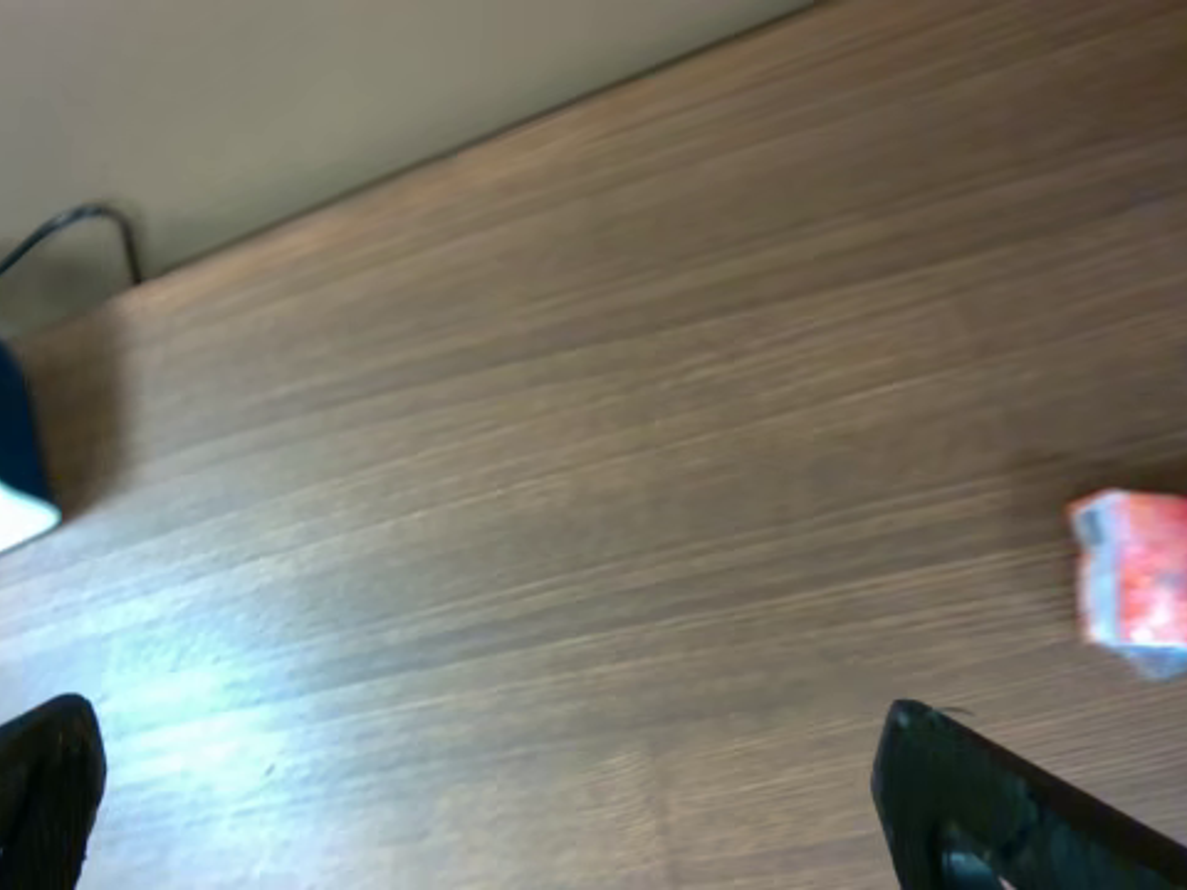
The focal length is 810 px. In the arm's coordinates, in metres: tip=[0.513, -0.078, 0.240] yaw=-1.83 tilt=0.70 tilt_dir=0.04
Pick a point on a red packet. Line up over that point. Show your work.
Red packet: pixel (1180, 555)
Going straight down, the gripper lands at: (635, 663)
Error right in the picture ≈ 0.181 m
Error up in the picture ≈ 0.038 m
Picture right, in the arm's axes = (cos(yaw), sin(yaw)) = (cos(-1.83), sin(-1.83)) = (-0.256, -0.967)
Picture up, in the arm's axes = (-sin(yaw), cos(yaw)) = (0.967, -0.256)
Move = error right × picture right + error up × picture up = 0.181 × (-0.256, -0.967) + 0.038 × (0.967, -0.256) = (-0.010, -0.185) m
Goal = tip + move = (0.513, -0.078) + (-0.010, -0.185) = (0.503, -0.263) m
Length of the move = √((-0.010)² + (-0.185)²) = 0.185 m
Already lined up (within 0.02 m)? 0.185 ≥ 0.02, so no
